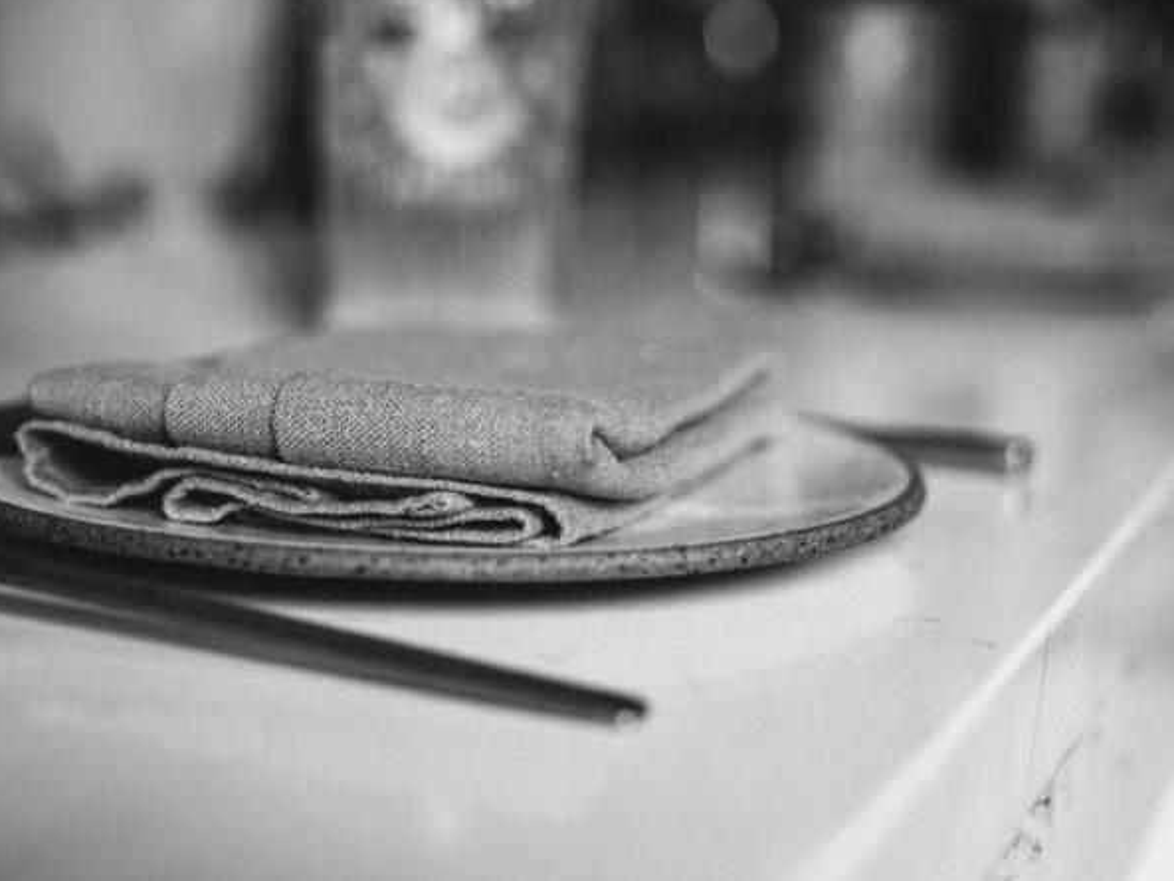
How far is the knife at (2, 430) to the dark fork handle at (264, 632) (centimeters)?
10.8
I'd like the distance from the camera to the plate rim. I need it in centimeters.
38.7
